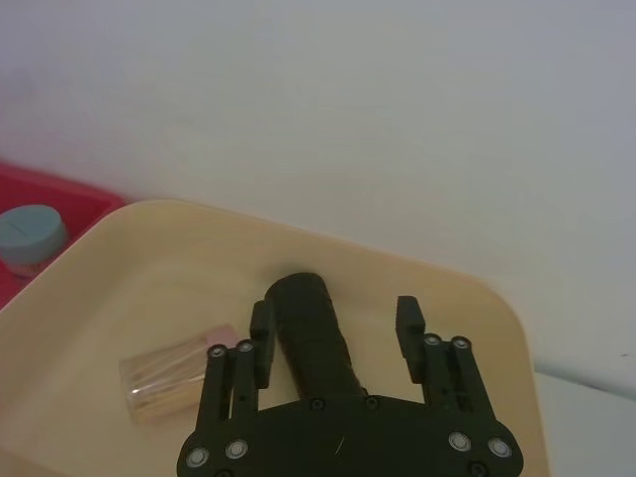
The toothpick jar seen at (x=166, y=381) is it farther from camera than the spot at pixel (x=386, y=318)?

No

